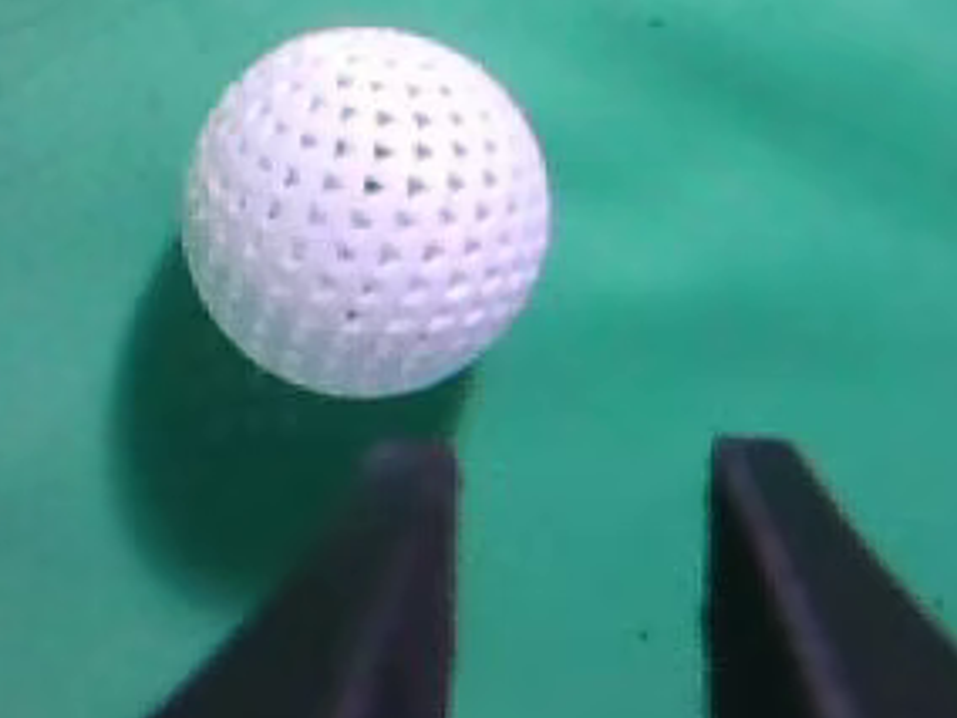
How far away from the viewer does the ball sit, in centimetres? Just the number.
16.6
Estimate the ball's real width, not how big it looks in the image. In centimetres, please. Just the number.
3.9
